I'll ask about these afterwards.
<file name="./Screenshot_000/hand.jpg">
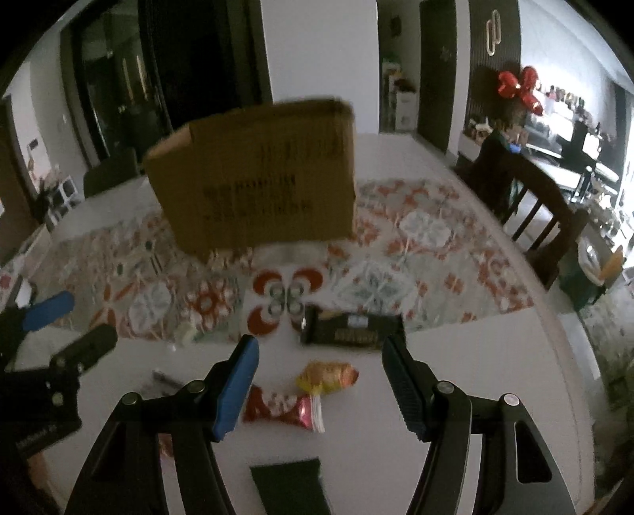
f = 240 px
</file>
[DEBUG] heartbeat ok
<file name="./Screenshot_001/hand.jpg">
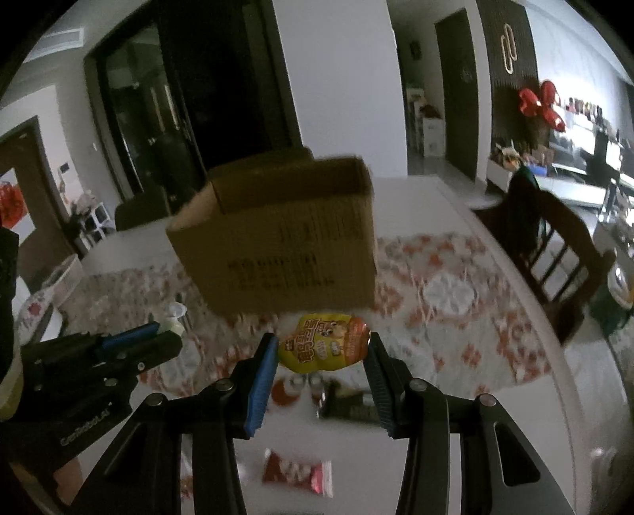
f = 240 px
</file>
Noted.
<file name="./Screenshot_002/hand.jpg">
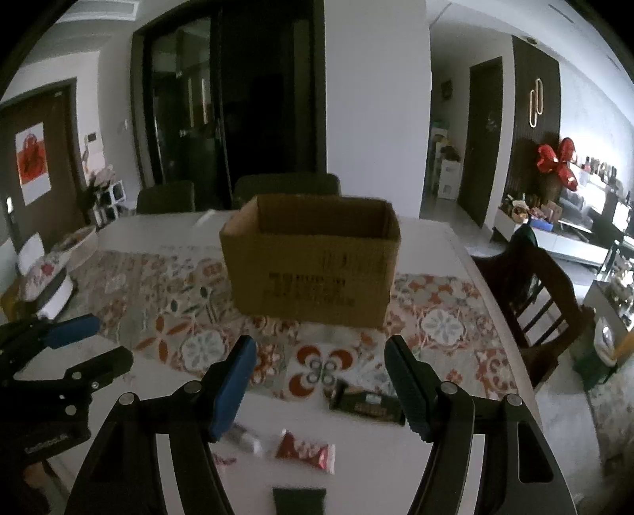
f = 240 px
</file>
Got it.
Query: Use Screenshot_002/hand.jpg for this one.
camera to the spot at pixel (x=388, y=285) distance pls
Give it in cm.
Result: 29.9
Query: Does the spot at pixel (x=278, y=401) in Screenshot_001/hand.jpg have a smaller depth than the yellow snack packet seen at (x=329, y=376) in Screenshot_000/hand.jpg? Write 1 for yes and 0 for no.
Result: 0
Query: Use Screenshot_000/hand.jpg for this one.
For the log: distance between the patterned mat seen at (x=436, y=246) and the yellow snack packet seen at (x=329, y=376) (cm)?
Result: 20.7
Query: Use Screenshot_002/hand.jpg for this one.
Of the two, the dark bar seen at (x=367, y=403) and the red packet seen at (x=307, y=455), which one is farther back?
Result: dark bar
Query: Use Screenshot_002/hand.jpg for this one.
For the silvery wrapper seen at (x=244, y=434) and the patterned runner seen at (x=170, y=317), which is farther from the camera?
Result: patterned runner
